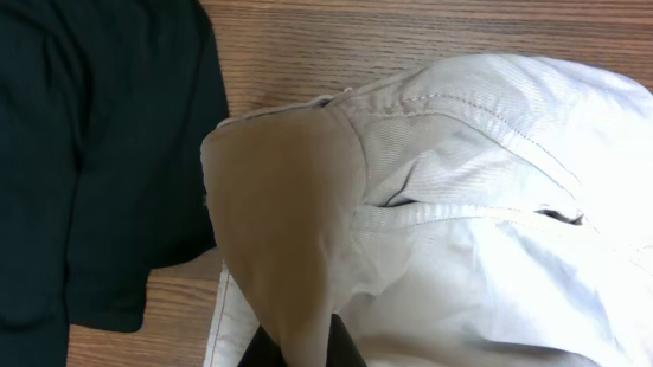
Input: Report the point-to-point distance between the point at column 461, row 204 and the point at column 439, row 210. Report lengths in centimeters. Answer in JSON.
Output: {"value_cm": 1.5}
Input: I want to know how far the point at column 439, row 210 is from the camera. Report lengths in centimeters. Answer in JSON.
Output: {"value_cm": 26.5}
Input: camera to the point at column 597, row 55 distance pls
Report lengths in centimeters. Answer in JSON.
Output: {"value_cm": 28.5}
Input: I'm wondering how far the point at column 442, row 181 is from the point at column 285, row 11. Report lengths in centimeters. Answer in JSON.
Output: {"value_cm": 16.6}
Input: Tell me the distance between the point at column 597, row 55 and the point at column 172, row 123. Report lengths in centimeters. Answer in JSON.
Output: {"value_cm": 31.2}
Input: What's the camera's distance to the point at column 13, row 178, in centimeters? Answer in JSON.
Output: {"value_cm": 26.9}
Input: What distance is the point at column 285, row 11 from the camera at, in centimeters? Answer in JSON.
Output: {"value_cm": 28.2}
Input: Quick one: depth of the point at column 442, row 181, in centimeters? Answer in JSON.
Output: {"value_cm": 26.2}
